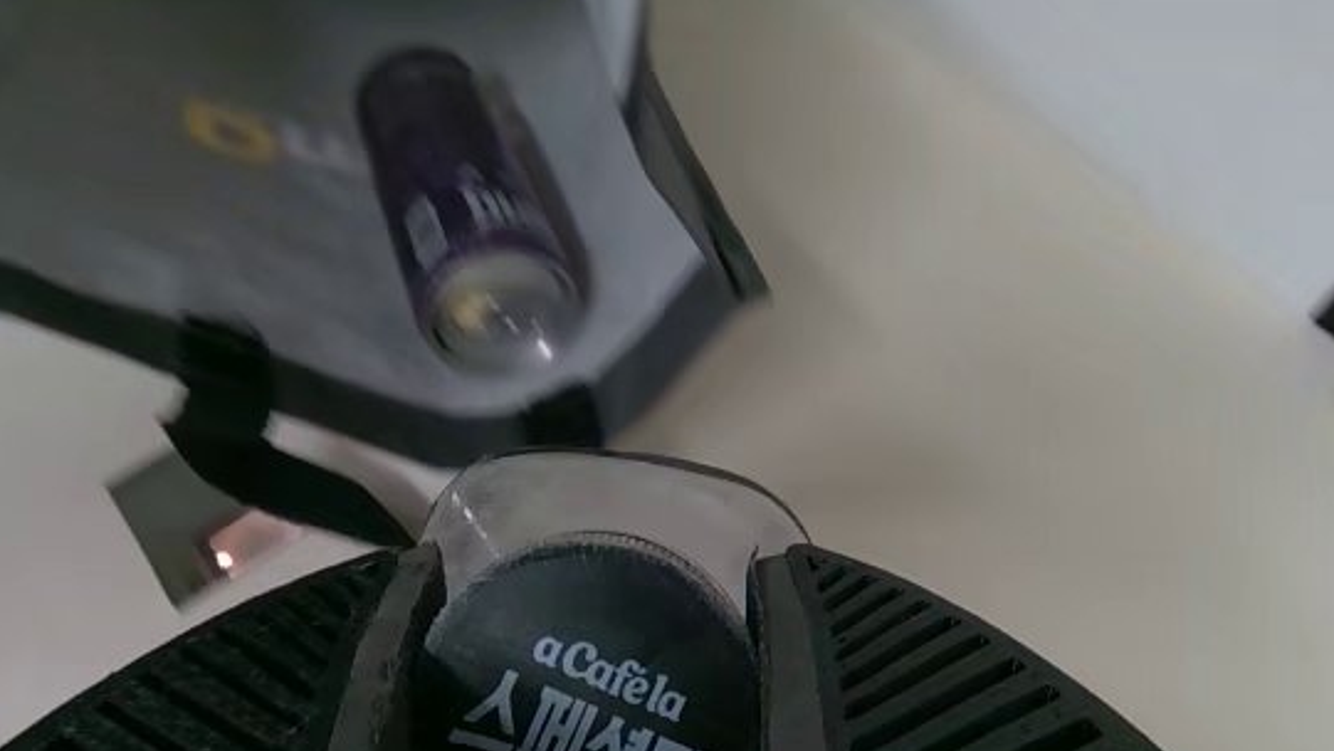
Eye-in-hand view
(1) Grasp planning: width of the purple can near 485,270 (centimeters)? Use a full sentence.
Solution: The purple can near 485,270 is approximately 5.5 cm in width.
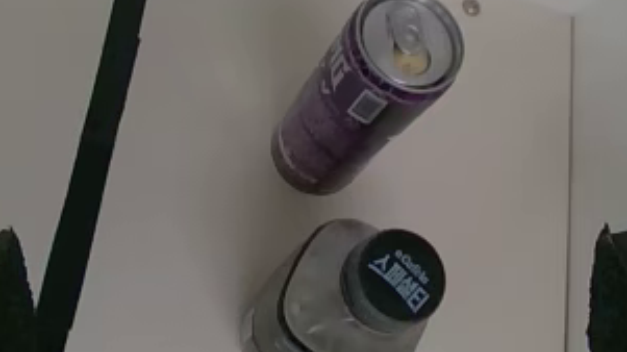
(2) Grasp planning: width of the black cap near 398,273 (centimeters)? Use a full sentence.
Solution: The black cap near 398,273 is approximately 3.8 cm in width.
